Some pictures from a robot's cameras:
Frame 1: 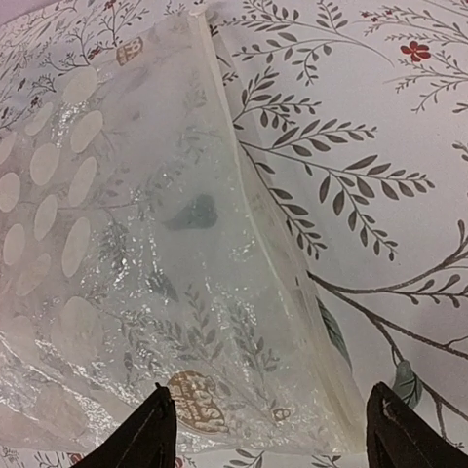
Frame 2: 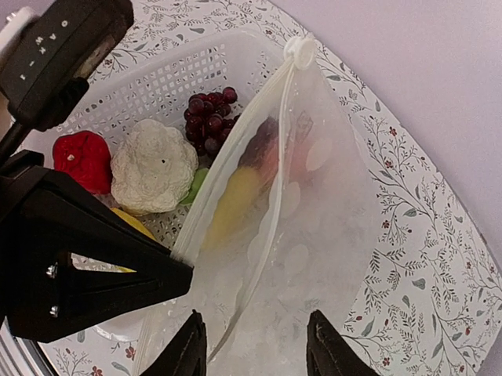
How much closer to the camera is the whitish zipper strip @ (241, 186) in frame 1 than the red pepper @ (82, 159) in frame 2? 3.6 inches.
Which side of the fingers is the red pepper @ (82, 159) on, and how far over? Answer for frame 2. Left 7.3 inches.
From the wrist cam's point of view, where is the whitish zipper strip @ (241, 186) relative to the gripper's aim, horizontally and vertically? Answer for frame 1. Left 0.5 inches, up 1.6 inches.
